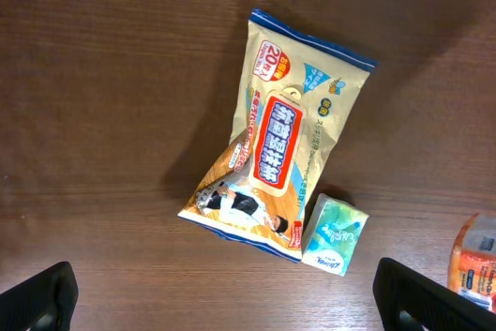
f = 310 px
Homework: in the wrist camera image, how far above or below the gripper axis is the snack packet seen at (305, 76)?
Measured in the wrist cam image, the snack packet seen at (305, 76)'s vertical distance from the end effector's aim line is 23 mm up.
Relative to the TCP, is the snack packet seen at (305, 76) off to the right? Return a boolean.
true
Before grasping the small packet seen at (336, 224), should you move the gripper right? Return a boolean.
true
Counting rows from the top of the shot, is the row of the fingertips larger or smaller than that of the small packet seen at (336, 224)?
The row number is larger for the fingertips.
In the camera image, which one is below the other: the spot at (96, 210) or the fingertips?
In the camera image, the fingertips are below the spot at (96, 210).
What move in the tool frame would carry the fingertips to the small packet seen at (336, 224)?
Using the gripper's own axes, the move from the fingertips to the small packet seen at (336, 224) is 113 mm right, 118 mm down and 188 mm forward.
